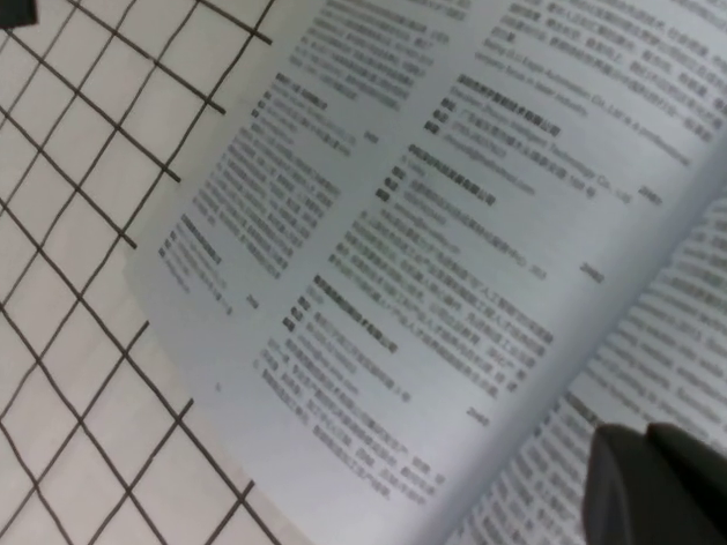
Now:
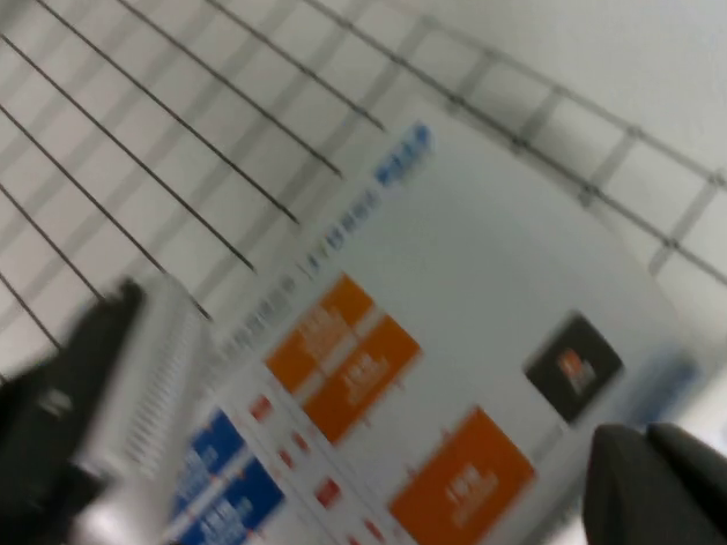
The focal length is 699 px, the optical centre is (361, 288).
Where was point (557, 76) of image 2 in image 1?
out of view
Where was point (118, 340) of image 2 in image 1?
moved
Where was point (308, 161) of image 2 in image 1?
out of view
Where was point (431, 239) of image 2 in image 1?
out of view
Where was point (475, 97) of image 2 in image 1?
out of view
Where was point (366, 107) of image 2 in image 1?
out of view
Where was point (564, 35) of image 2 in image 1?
out of view
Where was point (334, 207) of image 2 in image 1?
out of view
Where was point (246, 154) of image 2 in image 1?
out of view
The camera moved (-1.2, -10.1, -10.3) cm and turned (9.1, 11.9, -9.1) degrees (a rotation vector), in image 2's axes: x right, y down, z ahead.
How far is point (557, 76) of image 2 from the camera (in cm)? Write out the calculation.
In image 1: out of view, so can't triangulate
Depth ≈ 45.7 cm
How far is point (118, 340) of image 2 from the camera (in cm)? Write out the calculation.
In image 1: it moved, so can't triangulate
Depth ≈ 20.4 cm
